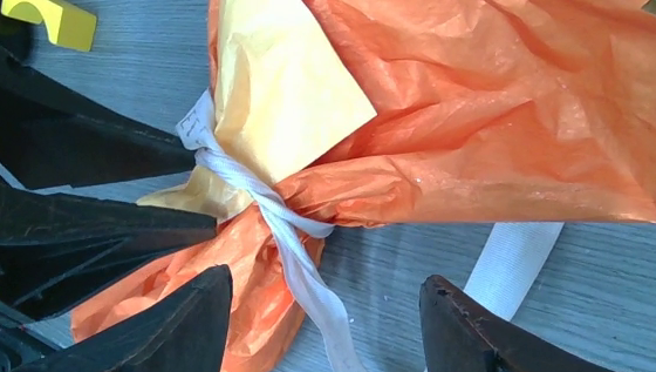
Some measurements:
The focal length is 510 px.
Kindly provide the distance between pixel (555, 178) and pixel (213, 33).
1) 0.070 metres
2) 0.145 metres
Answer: 2
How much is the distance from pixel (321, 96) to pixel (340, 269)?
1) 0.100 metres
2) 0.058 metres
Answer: 1
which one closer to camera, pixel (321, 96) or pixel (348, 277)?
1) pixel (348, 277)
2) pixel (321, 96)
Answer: 2
